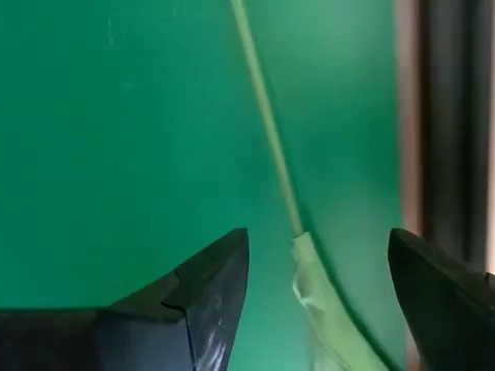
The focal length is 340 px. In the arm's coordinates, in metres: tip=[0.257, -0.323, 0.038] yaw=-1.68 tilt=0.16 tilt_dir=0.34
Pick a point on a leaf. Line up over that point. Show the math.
Leaf: at (310, 300)
Spot straight below the gripper: (320, 216)
Gap right in the image ≈ -0.003 m
Gap up in the image ≈ -0.039 m
Image right, in the arm's axes = (cos(yaw), sin(yaw)) = (cos(-1.68), sin(-1.68)) = (-0.109, -0.994)
Image up, in the arm's axes = (-sin(yaw), cos(yaw)) = (0.994, -0.109)
Move = gap right * image right + gap up * image up = -0.003 * (-0.109, -0.994) + (-0.039) * (0.994, -0.109) = (-0.038, 0.007) m
New position = tip + move = (0.257, -0.323) + (-0.038, 0.007) = (0.219, -0.316) m
Length of the move = sqrt((-0.038)^2 + 0.007^2) = 0.039 m
Lined up before the move (within 0.02 m)? 0.039 >= 0.02, so no
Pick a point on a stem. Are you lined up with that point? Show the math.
Stem: at (281, 169)
Spot straight below the gripper: (320, 216)
Gap right in the image ≈ -0.016 m
Gap up in the image ≈ 0.019 m
Image right, in the arm's axes = (cos(yaw), sin(yaw)) = (cos(-1.68), sin(-1.68)) = (-0.109, -0.994)
Image up, in the arm's axes = (-sin(yaw), cos(yaw)) = (0.994, -0.109)
Move = gap right * image right + gap up * image up = -0.016 * (-0.109, -0.994) + 0.019 * (0.994, -0.109) = (0.021, 0.014) m
New position = tip + move = (0.257, -0.323) + (0.021, 0.014) = (0.278, -0.309) m
Length of the move = sqrt(0.021^2 + 0.014^2) = 0.025 m
Lined up (within 0.02 m)? 0.025 >= 0.02, so no
